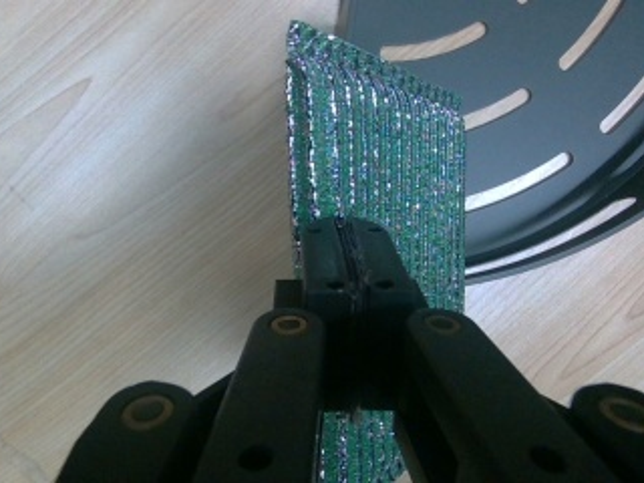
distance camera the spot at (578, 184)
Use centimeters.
23.6 centimeters
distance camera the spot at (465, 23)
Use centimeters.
22.1 centimeters
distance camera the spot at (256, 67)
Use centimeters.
21.0 centimeters
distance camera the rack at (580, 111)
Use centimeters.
23.3 centimeters
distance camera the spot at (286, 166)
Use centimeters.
21.6 centimeters
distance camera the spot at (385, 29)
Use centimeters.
21.6 centimeters
